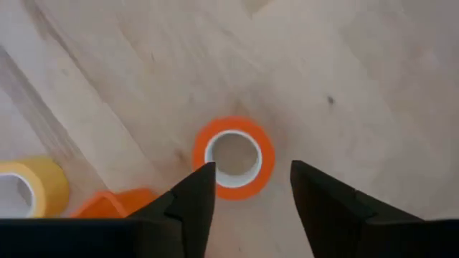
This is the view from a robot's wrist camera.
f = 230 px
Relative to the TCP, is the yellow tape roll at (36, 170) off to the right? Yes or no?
no
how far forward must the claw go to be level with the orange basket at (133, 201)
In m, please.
~0.040 metres
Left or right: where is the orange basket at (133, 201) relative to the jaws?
left
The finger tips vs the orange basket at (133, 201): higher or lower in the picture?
higher
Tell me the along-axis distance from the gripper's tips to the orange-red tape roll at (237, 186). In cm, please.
~5.5 centimetres
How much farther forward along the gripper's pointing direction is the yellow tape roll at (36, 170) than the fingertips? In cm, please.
~7.1 centimetres
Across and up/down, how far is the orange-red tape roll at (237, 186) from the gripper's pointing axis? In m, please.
left: 0.006 metres, down: 0.047 metres
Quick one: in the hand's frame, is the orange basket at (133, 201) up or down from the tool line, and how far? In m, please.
down: 0.050 metres
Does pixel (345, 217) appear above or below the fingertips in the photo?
below
